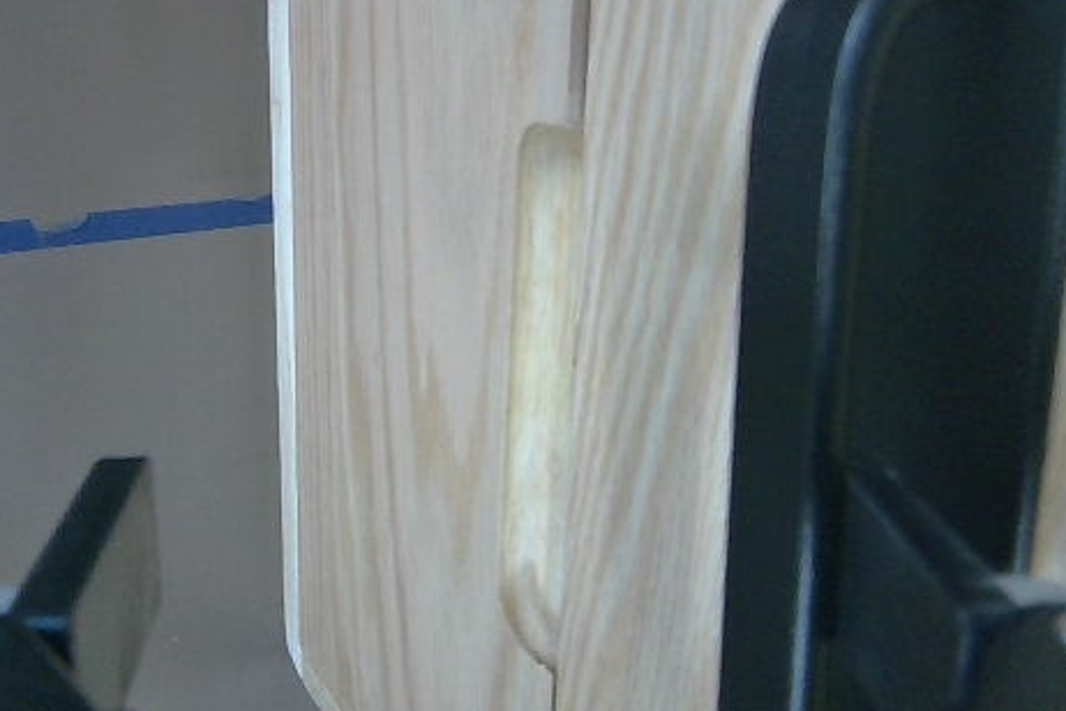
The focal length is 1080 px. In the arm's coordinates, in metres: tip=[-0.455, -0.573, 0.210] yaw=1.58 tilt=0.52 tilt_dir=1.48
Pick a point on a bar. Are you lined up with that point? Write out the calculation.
Bar: pixel (901, 322)
Where the gripper would land: (119, 203)
Offset right in the image ≈ 0.045 m
Offset up in the image ≈ 0.028 m, after correcting for the viewing angle (in raw pixels, the point is below the landing spot)
Image right, in the arm's axes = (cos(yaw), sin(yaw)) = (cos(1.58), sin(1.58)) = (-0.009, 1.000)
Image up, in the arm's axes = (-sin(yaw), cos(yaw)) = (-1.000, -0.009)
Move = offset right * image right + offset up * image up = 0.045 * (-0.009, 1.000) + 0.028 * (-1.000, -0.009) = (-0.028, 0.045) m
New position = tip + move = (-0.455, -0.573) + (-0.028, 0.045) = (-0.483, -0.528) m
Distance to move = sqrt((-0.028)^2 + 0.045^2) = 0.053 m
Lined up (within 0.02 m)? 0.053 >= 0.02, so no
